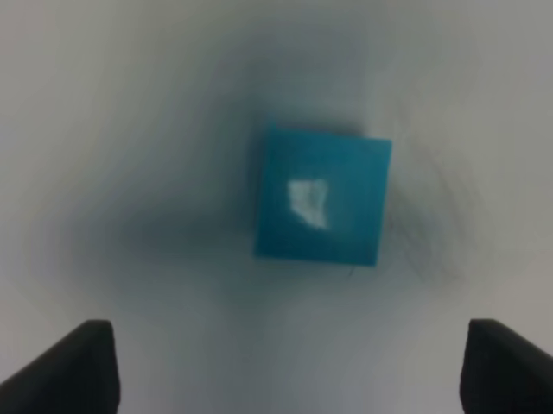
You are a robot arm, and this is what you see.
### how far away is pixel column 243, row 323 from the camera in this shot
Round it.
I'd say 22 cm.

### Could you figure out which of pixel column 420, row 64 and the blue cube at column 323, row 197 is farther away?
pixel column 420, row 64

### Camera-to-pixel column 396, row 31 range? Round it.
That's 21 cm.

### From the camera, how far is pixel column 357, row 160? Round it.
I'd estimate 18 cm.

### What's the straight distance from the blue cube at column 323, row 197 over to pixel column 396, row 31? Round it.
About 8 cm.

